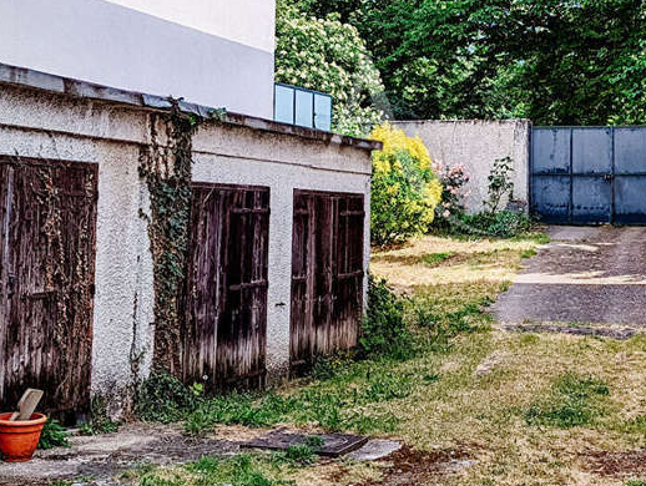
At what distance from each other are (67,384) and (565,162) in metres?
17.4

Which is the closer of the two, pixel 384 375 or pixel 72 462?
pixel 72 462

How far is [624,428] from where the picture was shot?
8.11 meters

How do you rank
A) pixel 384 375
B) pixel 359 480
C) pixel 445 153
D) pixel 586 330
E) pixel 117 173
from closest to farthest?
pixel 359 480 → pixel 117 173 → pixel 384 375 → pixel 586 330 → pixel 445 153

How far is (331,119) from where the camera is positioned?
18.9 meters

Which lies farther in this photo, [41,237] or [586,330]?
[586,330]

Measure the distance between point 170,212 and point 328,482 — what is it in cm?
290

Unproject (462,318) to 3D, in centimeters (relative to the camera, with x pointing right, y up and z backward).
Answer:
(189, -101, -1337)

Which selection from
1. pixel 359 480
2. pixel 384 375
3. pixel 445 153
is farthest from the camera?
pixel 445 153

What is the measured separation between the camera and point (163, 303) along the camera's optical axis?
8.47 m

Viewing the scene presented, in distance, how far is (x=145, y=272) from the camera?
8.32 m

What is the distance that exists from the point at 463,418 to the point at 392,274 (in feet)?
29.0

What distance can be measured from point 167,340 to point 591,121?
21328 mm

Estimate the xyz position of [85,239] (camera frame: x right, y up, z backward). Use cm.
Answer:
(-179, 4, -769)

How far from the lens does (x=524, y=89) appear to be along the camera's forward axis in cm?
2868

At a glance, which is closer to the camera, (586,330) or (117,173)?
(117,173)

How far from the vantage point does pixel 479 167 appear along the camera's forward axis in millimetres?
22991

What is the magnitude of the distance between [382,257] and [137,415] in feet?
36.2

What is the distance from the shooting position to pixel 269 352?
395 inches

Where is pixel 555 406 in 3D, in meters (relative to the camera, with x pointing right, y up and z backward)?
(2.08, -1.46, -8.83)

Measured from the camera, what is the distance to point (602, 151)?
22.5 metres

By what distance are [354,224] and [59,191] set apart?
4.94 m

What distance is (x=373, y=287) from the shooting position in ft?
40.3
